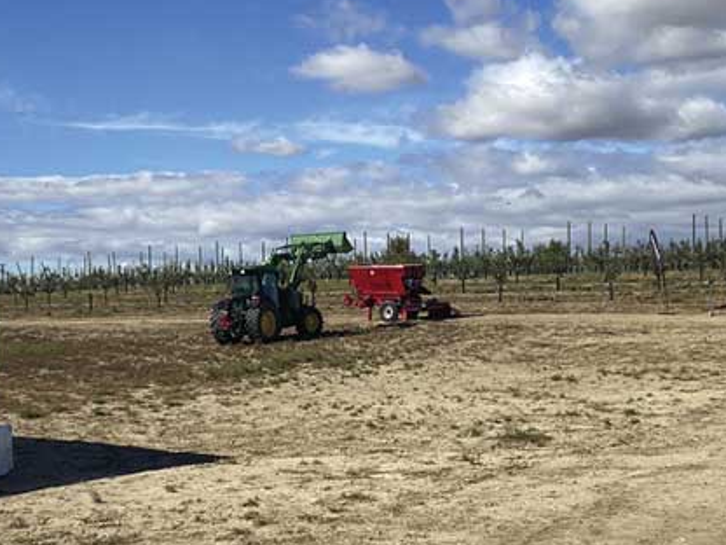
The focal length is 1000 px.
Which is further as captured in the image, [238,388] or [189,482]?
[238,388]

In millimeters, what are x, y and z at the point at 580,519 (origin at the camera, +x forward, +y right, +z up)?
(7995, 1721, -1964)

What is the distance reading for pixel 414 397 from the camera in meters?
15.8

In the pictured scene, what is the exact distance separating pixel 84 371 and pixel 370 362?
5.75 metres

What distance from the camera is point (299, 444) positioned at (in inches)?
468

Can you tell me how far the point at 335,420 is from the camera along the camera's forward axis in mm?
13745

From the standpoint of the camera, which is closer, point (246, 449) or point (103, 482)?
point (103, 482)

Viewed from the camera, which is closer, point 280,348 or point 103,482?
point 103,482

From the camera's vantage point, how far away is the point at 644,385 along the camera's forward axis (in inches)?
664

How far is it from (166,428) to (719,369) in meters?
10.6

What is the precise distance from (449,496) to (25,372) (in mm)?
12879

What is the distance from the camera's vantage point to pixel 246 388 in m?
17.0

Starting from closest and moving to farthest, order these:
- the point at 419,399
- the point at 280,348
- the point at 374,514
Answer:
1. the point at 374,514
2. the point at 419,399
3. the point at 280,348

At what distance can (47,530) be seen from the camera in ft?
26.0

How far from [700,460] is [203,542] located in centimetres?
557

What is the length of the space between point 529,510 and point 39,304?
48.0m

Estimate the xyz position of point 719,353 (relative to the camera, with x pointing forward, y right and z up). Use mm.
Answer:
(21059, 7310, -1687)

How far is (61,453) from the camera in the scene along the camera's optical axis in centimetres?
1154

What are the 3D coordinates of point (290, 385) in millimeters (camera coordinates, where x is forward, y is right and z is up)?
(17282, -1260, -1958)

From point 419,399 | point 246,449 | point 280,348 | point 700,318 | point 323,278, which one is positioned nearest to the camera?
point 246,449

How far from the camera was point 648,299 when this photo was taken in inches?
1562

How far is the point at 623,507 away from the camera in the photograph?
8397 millimetres

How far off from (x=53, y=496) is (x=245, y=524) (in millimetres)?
2318
